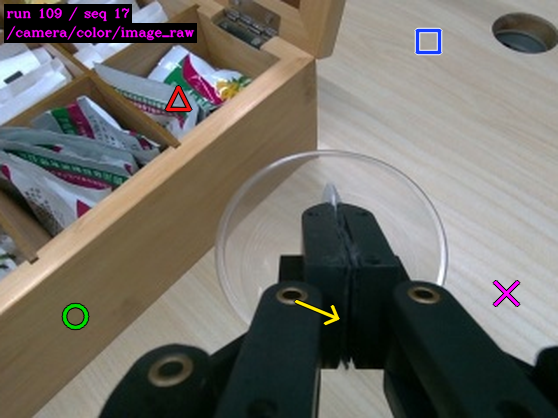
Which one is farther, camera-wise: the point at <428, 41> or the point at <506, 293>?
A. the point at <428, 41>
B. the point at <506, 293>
A
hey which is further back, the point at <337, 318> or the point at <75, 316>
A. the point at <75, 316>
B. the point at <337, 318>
A
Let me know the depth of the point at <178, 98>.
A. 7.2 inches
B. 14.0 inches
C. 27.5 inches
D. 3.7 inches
A
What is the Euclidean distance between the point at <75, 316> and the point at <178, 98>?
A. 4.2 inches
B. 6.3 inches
A
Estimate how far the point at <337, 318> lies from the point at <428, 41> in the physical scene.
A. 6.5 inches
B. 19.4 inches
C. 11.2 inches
C
